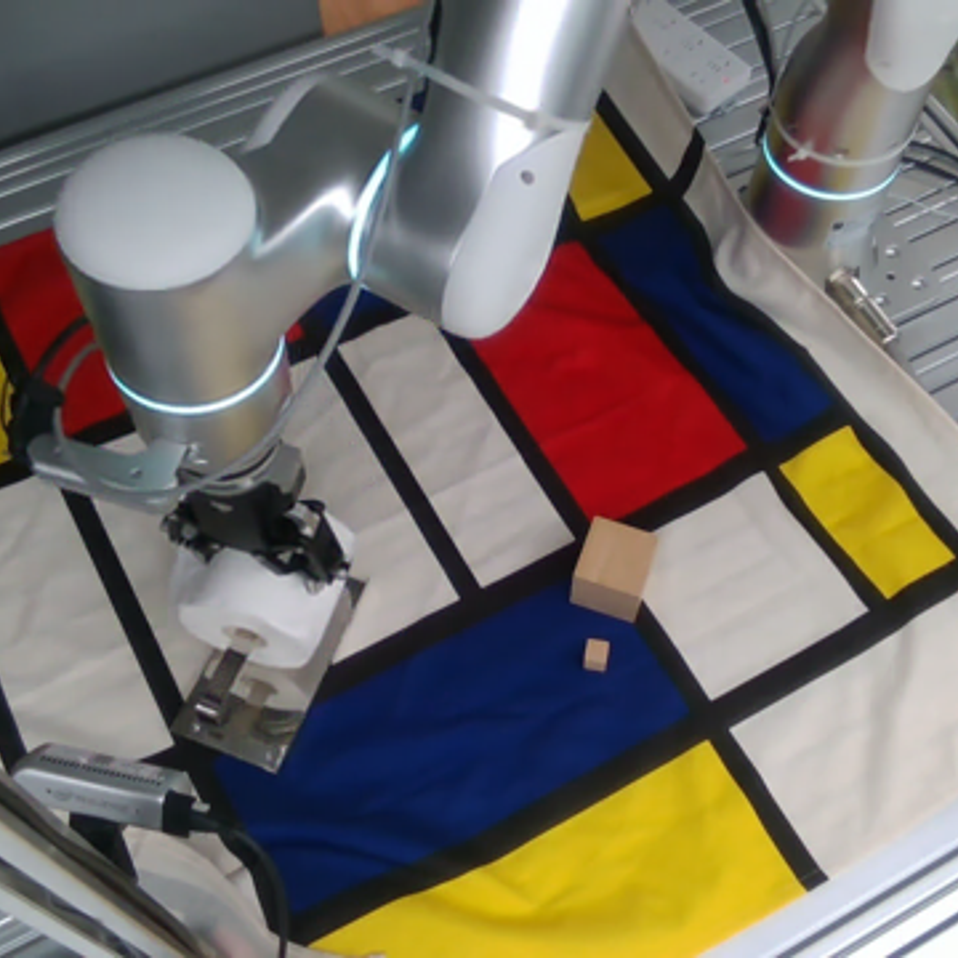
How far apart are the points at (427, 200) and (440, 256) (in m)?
0.029
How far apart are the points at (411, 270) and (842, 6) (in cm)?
47.7
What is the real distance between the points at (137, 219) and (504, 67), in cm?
19.5
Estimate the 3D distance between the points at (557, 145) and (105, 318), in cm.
24.6
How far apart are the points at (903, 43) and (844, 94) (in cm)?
7.4
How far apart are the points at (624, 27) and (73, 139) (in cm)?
27.6
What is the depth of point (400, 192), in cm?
63.9
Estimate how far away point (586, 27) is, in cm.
60.6
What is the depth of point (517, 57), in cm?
60.7
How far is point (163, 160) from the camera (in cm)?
56.1
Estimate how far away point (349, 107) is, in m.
0.656
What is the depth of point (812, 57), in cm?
98.9
